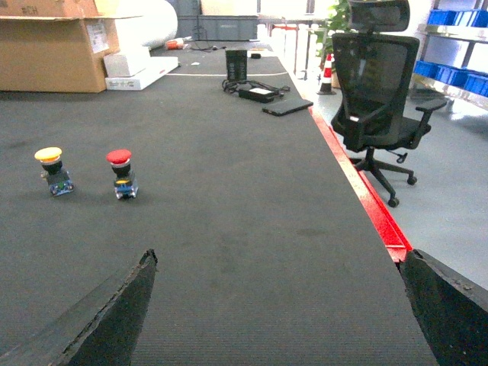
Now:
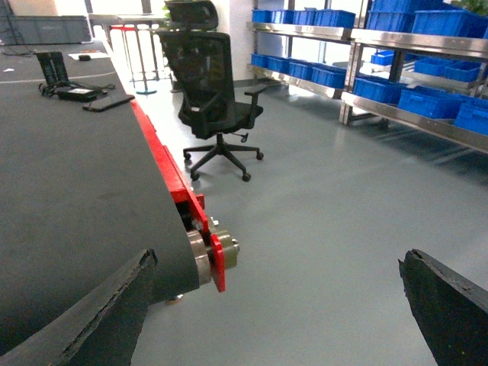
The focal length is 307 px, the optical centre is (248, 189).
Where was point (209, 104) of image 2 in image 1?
[371, 115]
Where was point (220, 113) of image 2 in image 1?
[380, 126]
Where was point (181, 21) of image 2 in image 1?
[362, 22]
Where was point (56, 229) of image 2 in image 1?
[257, 264]
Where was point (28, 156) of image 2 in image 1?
[218, 158]
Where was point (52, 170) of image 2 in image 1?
[242, 180]
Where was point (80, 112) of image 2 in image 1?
[260, 114]
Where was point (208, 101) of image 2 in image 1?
[371, 112]
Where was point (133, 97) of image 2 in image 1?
[311, 104]
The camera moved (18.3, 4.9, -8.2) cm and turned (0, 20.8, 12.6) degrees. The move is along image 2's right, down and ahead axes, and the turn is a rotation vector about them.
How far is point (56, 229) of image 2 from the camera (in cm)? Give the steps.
Match in image 1: (257, 264)
Lens distortion: small
Corrected for the turn = (257, 264) rotated by (0, -20.8, -12.6) degrees = (160, 276)
Parallax in x = 160 − 56 = 104 px
Pixels from centre = 160 − 248 = -88 px
Depth = (focal length × move right − pixels from centre × move ahead) ÷ parallax = (307 × 18.3 − (-88) × (-8.2)) ÷ 104 = (5618.1 − 721.6) ÷ 104 = 4896.5 ÷ 104 = 47.1 cm
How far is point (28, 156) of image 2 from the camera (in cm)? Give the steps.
Match in image 1: (218, 158)
Lens distortion: small
Corrected for the turn = (218, 158) rotated by (0, -20.8, -12.6) degrees = (90, 176)
Parallax in x = 90 − 28 = 62 px
Pixels from centre = 90 − 248 = -158 px
Depth = (focal length × move right − pixels from centre × move ahead) ÷ parallax = (307 × 18.3 − (-158) × (-8.2)) ÷ 62 = (5618.1 − 1295.6) ÷ 62 = 4322.5 ÷ 62 = 69.7 cm
